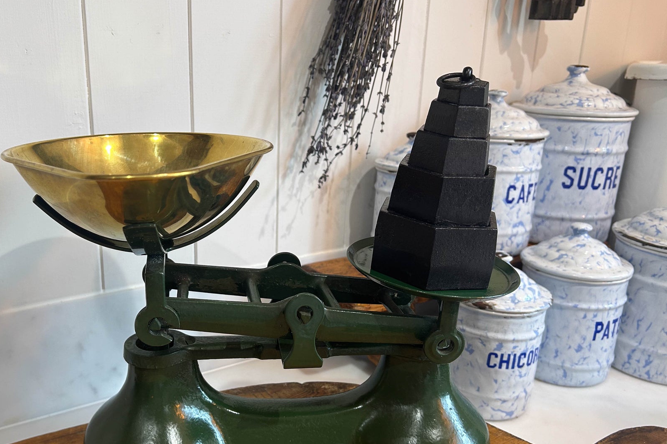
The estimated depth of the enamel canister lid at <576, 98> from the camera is 109.1 centimetres.
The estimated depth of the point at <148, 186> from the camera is 58.4 centimetres.
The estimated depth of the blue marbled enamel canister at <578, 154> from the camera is 110.6 centimetres.
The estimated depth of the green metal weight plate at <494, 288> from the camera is 68.1 centimetres.
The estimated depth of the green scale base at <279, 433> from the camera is 71.6 centimetres.
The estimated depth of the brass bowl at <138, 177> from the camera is 57.3 centimetres.
